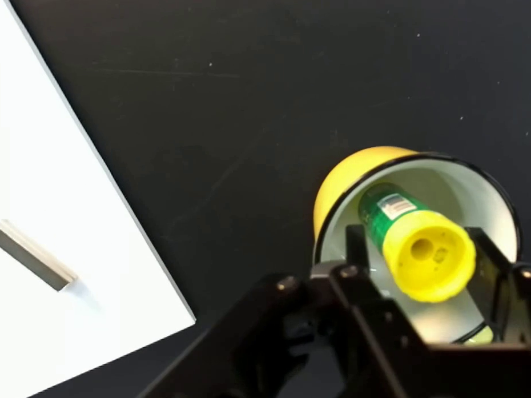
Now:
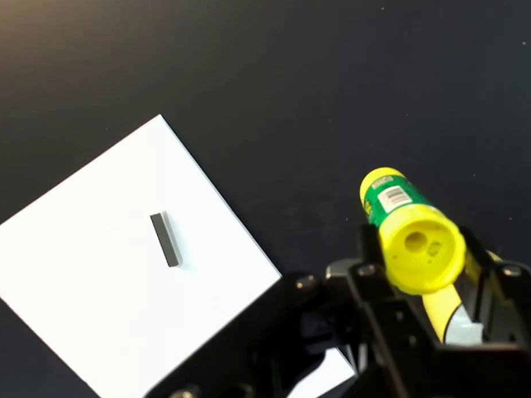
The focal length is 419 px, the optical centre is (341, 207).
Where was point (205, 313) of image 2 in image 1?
out of view
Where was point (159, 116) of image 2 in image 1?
out of view
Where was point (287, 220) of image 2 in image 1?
[109, 45]
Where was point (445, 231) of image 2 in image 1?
moved
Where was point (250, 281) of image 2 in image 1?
[33, 139]
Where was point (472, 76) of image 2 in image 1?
out of view
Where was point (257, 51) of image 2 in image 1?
out of view
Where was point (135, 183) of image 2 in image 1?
out of view
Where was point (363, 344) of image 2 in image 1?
on the gripper
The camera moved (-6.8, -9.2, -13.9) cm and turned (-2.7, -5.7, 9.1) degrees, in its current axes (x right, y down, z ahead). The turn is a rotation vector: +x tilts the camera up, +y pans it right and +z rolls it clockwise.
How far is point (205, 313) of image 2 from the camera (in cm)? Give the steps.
Same point in image 1: out of view, so can't triangulate
Estimated depth: about 39.0 cm
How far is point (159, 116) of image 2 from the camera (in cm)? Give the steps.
Same point in image 1: out of view, so can't triangulate
Estimated depth: about 34.3 cm
